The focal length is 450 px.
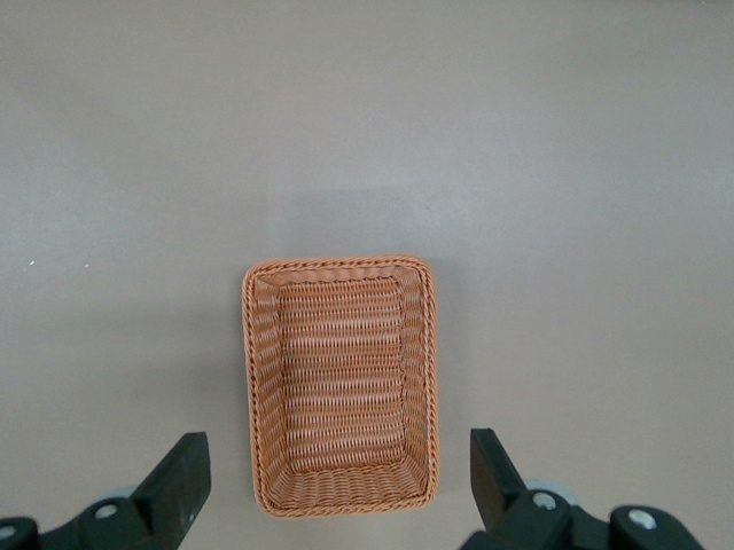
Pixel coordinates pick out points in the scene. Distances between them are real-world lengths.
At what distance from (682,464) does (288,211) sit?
70.0 cm

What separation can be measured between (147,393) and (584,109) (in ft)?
2.415

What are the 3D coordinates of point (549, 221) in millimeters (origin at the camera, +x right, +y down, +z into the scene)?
(257, -79, 631)

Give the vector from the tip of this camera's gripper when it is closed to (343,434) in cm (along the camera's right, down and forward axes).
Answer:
(-2.7, 16.7, 47.2)

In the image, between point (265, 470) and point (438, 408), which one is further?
point (438, 408)

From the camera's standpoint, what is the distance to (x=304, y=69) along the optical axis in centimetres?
60.1

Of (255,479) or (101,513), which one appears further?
(255,479)

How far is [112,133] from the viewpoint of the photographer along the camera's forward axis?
23.46 inches

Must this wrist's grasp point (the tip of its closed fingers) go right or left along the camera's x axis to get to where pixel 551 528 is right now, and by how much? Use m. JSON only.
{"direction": "right", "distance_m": 0.050}

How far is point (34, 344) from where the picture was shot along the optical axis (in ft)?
2.003

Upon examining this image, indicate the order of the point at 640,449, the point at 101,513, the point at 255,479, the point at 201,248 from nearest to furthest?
the point at 101,513 < the point at 255,479 < the point at 201,248 < the point at 640,449

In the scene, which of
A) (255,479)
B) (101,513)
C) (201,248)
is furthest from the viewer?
(201,248)

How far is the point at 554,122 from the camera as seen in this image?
0.621m

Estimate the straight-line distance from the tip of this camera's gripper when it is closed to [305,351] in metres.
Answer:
0.471

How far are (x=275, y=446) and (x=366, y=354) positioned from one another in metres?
0.177

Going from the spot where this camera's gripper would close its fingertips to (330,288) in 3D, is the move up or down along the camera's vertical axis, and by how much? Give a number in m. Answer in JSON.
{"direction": "up", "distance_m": 0.044}

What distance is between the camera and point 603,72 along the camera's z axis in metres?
0.619

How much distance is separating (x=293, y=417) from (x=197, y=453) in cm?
51.5

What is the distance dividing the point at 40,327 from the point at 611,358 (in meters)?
0.816

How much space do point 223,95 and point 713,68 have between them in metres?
0.689

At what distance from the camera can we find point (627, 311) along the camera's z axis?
64.6 centimetres

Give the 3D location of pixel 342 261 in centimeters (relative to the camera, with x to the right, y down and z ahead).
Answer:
(-3.5, -1.9, 56.6)

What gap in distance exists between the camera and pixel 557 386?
2.133 feet

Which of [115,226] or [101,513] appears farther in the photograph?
[115,226]

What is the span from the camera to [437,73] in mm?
609

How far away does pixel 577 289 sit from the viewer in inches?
25.22

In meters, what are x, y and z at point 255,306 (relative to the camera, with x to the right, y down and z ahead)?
(-0.148, 0.038, 0.573)
